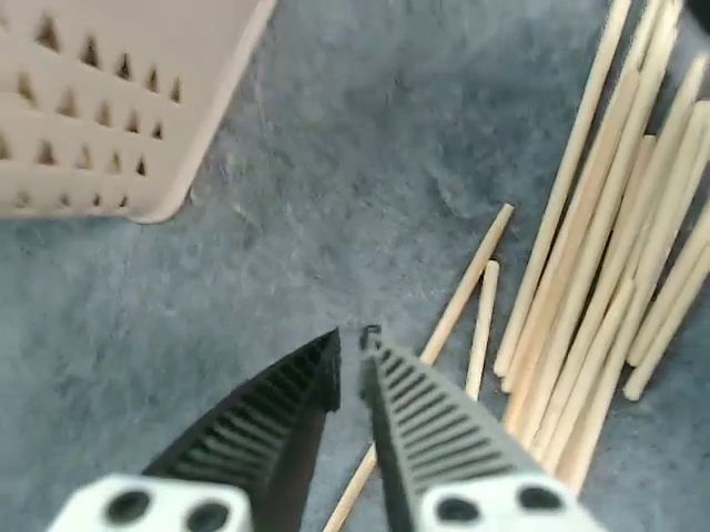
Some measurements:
distance from camera to the basket at (x=122, y=123)?
a: 6.6 inches
b: 13.7 inches
Answer: a: 6.6 inches
Guess how far pixel (x=211, y=298) is from the lens.
a: 8.8 inches
b: 12.7 inches
Answer: a: 8.8 inches
Estimate how far from the lens pixel (x=509, y=225) is.
a: 77.1 inches
b: 7.8 inches
c: 35.9 inches
d: 16.7 inches
Answer: b: 7.8 inches
Depth estimate for pixel (x=605, y=508), please.
a: 1.9 inches
b: 3.9 inches
c: 7.9 inches
Answer: c: 7.9 inches
